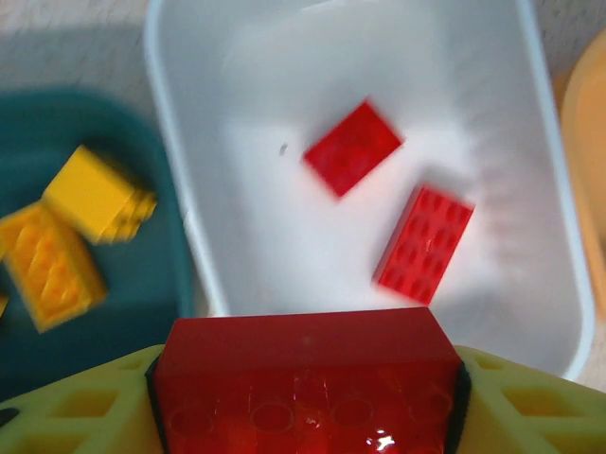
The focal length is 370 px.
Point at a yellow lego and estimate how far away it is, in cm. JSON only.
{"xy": [89, 191], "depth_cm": 19.5}
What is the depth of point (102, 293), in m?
0.22
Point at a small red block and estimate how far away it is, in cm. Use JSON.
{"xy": [363, 139], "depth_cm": 19.9}
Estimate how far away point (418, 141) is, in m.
0.22
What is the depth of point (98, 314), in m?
0.23
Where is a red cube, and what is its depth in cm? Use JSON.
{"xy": [344, 382], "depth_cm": 7.1}
